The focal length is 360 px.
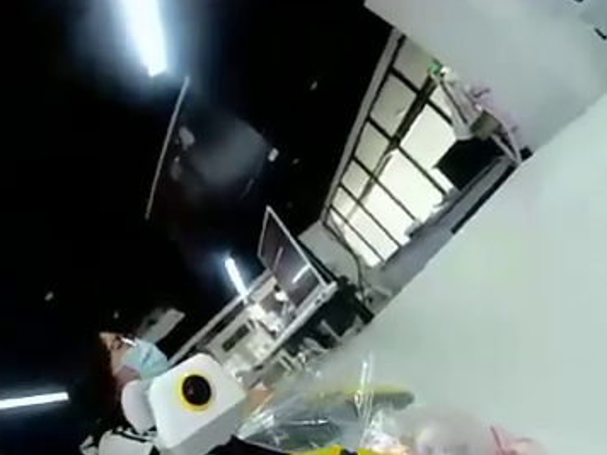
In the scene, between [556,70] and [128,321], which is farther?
[128,321]

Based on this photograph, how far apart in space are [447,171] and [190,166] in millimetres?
3351

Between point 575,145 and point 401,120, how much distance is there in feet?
12.542

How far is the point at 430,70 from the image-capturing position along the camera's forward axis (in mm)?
3430

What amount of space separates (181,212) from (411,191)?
4156mm

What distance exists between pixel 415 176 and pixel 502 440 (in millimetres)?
4699

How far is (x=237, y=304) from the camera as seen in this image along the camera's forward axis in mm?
5998

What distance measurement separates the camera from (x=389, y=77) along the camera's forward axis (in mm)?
3916

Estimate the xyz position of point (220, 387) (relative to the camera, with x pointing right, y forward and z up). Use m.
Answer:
(-0.061, 0.231, -0.111)

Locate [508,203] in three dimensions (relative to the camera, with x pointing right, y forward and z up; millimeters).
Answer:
(450, 705, 67)

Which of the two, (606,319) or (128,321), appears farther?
(128,321)

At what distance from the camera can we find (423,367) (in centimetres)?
31.9

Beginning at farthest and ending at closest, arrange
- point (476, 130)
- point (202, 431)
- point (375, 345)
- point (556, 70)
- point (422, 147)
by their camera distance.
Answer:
point (422, 147) > point (476, 130) > point (556, 70) > point (375, 345) > point (202, 431)

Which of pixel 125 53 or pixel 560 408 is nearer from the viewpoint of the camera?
pixel 560 408

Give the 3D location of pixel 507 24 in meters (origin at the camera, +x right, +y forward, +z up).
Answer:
(1.333, 1.918, 1.483)

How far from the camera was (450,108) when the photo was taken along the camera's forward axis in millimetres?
2571

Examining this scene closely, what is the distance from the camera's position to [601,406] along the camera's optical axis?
9.4 centimetres

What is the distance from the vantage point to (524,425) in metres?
0.129

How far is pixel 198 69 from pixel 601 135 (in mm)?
2785

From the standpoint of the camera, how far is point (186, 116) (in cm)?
88.9

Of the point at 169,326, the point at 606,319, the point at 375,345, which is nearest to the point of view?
the point at 606,319

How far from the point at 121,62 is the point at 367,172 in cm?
387.3

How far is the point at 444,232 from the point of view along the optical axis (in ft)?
7.913
